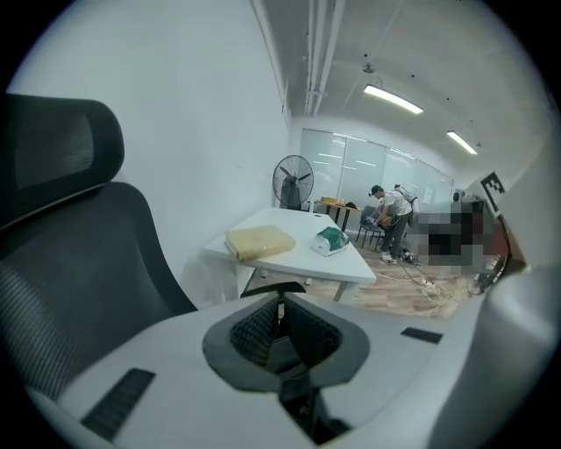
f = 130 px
Q1. whether point (303, 113) is farther from the viewer than the fan at (293, 181)
Write 1 for yes and 0 for no.
A1. 1

Q2. depth from camera for point (350, 115)
A2. 2.50 meters.

Q3. please estimate depth for point (312, 131)
A3. 2.81 meters.

Q4. Relative to the camera, is point (291, 191) nearer than point (379, 144)? Write 1 for yes and 0 for no.
A4. 1

